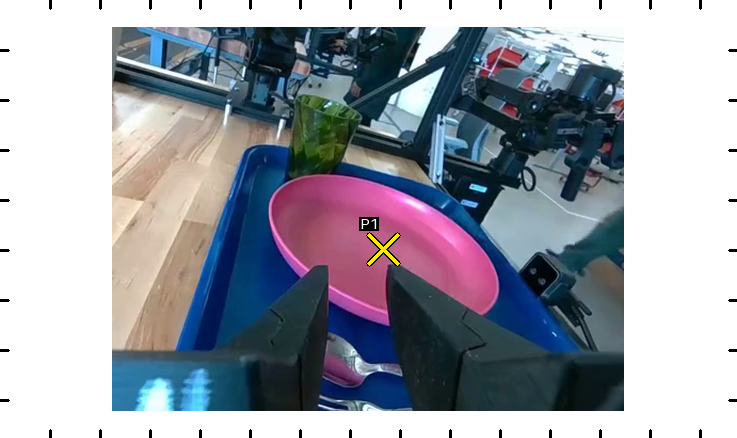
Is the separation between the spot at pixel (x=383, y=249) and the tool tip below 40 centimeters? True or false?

True

